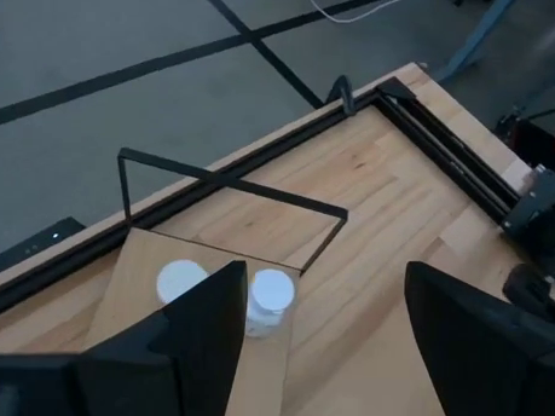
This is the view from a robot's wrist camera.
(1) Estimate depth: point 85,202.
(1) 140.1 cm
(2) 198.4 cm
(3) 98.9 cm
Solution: 1
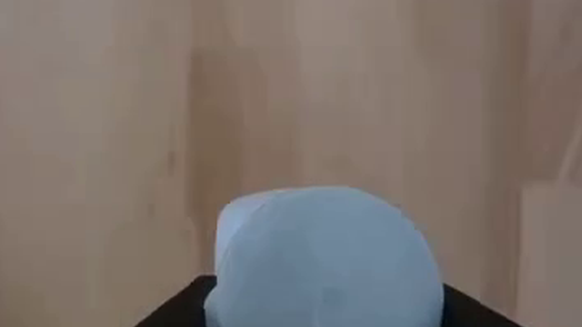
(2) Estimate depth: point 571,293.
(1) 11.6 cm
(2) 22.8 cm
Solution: 2
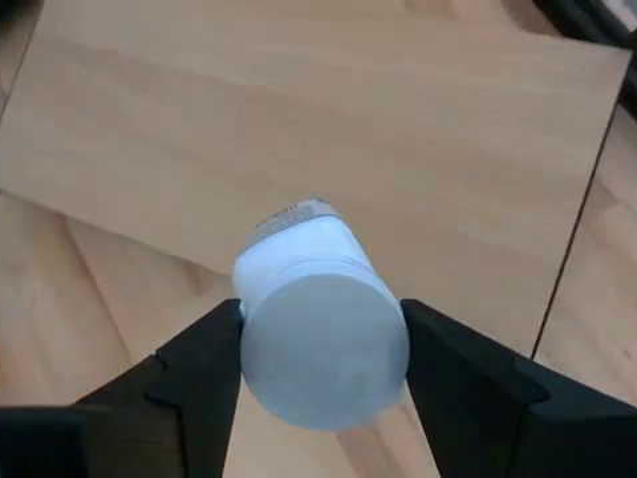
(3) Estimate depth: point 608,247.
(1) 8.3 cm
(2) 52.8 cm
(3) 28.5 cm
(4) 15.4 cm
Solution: 3
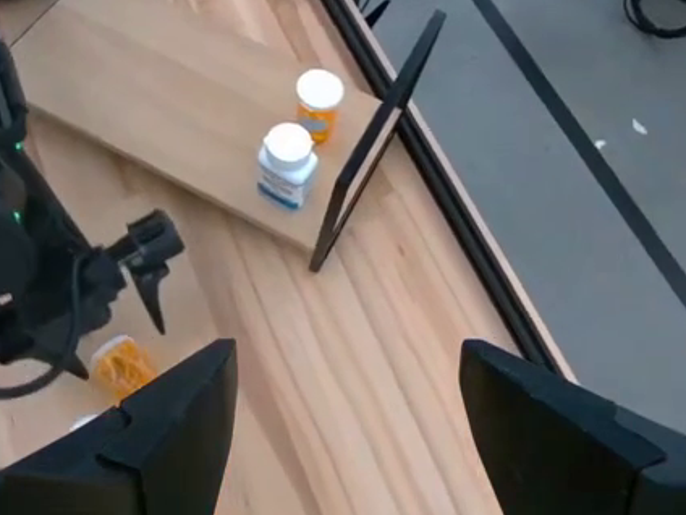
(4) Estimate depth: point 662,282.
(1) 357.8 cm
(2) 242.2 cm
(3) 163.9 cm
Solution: 3
